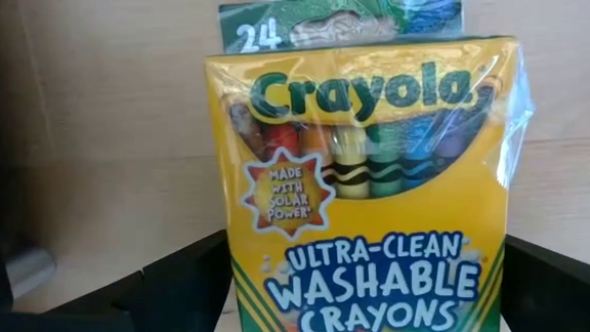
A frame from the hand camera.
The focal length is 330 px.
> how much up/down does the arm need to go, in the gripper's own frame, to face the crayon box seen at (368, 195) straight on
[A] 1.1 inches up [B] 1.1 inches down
A
